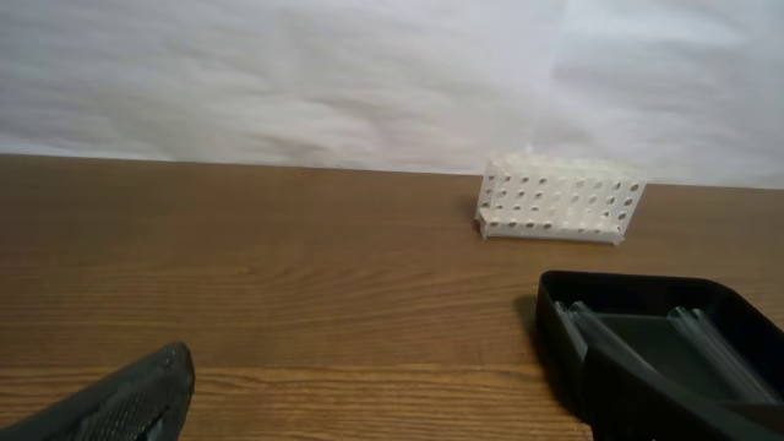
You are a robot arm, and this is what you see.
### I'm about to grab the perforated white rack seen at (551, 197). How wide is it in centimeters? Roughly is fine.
10

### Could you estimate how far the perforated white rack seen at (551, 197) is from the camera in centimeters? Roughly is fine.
47

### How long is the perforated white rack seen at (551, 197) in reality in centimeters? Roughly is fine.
19

